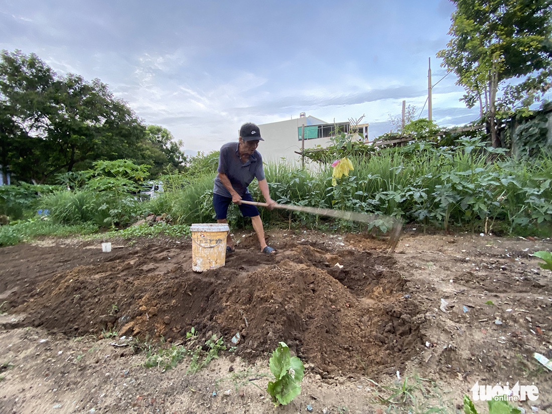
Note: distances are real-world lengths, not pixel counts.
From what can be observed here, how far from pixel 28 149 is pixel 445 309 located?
61.2ft

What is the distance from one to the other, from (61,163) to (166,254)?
50.9 feet

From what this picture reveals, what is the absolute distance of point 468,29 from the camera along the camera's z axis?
574 cm

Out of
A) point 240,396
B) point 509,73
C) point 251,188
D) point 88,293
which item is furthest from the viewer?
point 509,73

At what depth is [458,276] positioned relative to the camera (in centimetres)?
214

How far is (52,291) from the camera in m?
2.27

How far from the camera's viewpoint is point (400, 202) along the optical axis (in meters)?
3.58

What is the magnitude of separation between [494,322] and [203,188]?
14.0 ft

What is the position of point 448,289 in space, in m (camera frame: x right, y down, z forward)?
(1.24, 0.59, 1.94)

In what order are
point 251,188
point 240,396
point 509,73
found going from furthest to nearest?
point 509,73 → point 251,188 → point 240,396

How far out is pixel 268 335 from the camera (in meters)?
1.51

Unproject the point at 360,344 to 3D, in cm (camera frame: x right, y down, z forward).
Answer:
(47, 78, 153)

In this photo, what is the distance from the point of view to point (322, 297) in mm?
1876

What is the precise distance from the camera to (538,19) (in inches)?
221

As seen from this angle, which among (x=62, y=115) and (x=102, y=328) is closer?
(x=102, y=328)

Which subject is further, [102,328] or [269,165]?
[269,165]

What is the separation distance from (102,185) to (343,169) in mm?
5104

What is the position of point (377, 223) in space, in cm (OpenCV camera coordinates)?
(120, 20, 319)

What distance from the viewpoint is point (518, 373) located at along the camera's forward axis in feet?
3.89

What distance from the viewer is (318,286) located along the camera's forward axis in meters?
2.00

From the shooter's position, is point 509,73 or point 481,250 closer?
point 481,250

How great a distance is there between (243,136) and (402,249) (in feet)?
7.00

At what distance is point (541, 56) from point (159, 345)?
8913mm
